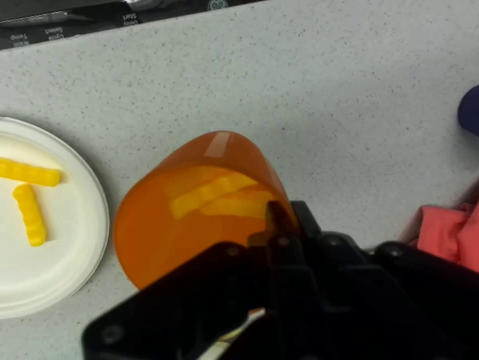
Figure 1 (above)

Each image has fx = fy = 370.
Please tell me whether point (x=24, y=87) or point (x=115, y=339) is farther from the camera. point (x=24, y=87)
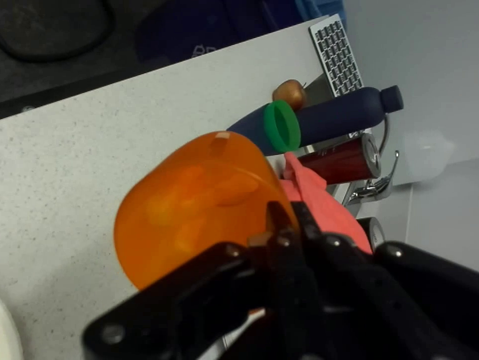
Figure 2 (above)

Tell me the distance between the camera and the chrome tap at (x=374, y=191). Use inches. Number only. 41.8
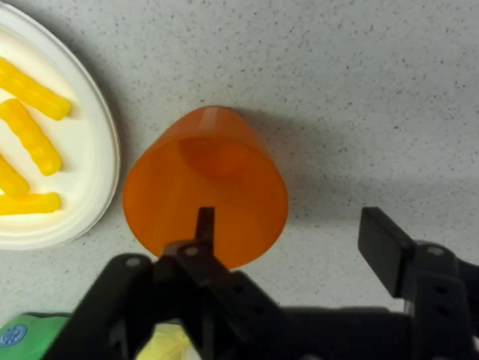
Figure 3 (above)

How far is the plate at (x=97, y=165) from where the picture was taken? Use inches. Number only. 9.3
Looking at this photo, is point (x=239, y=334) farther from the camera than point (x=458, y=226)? no
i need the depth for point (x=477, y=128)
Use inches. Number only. 9.4
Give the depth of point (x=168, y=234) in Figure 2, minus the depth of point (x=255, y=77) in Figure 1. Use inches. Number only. -5.6
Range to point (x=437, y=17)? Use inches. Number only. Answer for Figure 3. 8.2
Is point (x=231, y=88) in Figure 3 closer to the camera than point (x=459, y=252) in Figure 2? yes
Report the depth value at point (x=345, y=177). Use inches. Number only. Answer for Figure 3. 10.1
